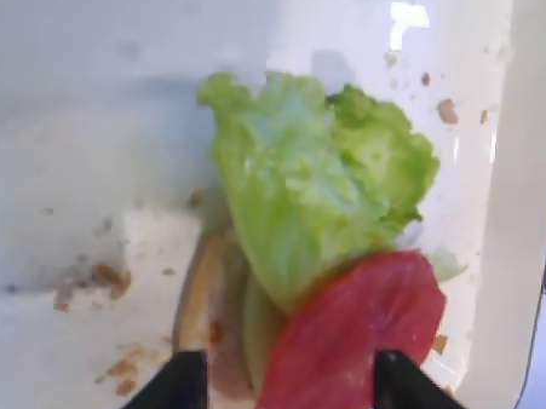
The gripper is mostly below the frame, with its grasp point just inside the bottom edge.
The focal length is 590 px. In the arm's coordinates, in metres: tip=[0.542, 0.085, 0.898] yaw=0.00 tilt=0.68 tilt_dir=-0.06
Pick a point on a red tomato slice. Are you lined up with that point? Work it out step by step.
Red tomato slice: at (384, 305)
Spot straight below the gripper: (157, 294)
Offset right in the image ≈ 0.049 m
Offset up in the image ≈ -0.005 m
Image right, in the arm's axes = (cos(yaw), sin(yaw)) = (cos(0.00), sin(0.00)) = (1.000, 0.000)
Image up, in the arm's axes = (-sin(yaw), cos(yaw)) = (0.000, 1.000)
Move = offset right * image right + offset up * image up = 0.049 * (1.000, 0.000) + (-0.005) * (0.000, 1.000) = (0.049, -0.005) m
New position = tip + move = (0.542, 0.085) + (0.049, -0.005) = (0.591, 0.080) m
Distance to move = sqrt(0.049^2 + (-0.005)^2) = 0.049 m
Lined up (within 0.02 m)? 0.049 >= 0.02, so no
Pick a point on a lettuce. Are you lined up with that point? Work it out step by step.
Lettuce: at (327, 176)
Spot straight below the gripper: (157, 294)
Offset right in the image ≈ 0.021 m
Offset up in the image ≈ 0.039 m
Image right, in the arm's axes = (cos(yaw), sin(yaw)) = (cos(0.00), sin(0.00)) = (1.000, 0.000)
Image up, in the arm's axes = (-sin(yaw), cos(yaw)) = (0.000, 1.000)
Move = offset right * image right + offset up * image up = 0.021 * (1.000, 0.000) + 0.039 * (0.000, 1.000) = (0.021, 0.039) m
New position = tip + move = (0.542, 0.085) + (0.021, 0.039) = (0.563, 0.124) m
Distance to move = sqrt(0.021^2 + 0.039^2) = 0.044 m
Lined up (within 0.02 m)? 0.044 >= 0.02, so no
